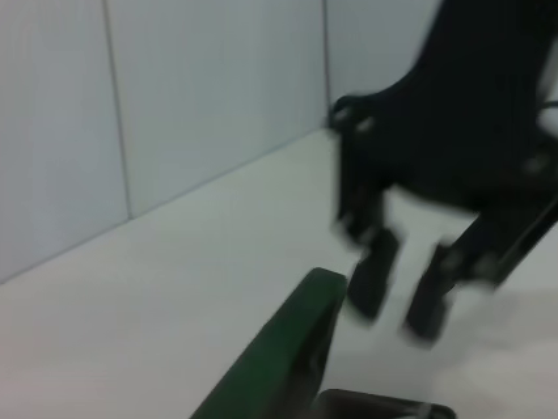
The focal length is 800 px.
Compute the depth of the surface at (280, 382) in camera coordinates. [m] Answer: ~0.282 metres
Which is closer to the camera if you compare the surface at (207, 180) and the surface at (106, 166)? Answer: the surface at (106, 166)
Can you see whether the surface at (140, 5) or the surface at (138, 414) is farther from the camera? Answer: the surface at (140, 5)
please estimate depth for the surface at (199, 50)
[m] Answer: ~0.721 metres
